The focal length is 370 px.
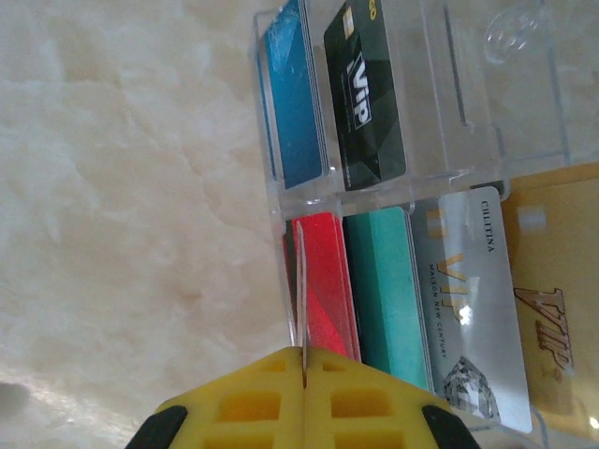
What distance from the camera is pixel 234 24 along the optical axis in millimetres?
215

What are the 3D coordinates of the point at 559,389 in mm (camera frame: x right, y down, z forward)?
(88, 55, 124)

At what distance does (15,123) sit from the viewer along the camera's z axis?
20.6 centimetres

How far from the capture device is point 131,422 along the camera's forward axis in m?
0.204

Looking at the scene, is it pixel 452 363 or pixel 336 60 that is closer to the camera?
pixel 452 363

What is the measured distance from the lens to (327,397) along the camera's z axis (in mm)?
68

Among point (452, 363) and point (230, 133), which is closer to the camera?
point (452, 363)

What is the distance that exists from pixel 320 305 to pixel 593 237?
0.109m

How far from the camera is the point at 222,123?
0.213 metres

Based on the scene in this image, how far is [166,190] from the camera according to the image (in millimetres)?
210

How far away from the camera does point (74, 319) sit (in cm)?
20.4

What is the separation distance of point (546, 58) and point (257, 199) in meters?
0.199

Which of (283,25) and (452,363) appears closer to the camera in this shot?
(452,363)

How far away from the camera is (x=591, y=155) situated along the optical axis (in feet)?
0.742

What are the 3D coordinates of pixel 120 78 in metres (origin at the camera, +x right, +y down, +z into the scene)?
(-0.103, -0.087, 0.210)

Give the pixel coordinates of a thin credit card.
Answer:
(300,290)

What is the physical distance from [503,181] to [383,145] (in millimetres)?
47
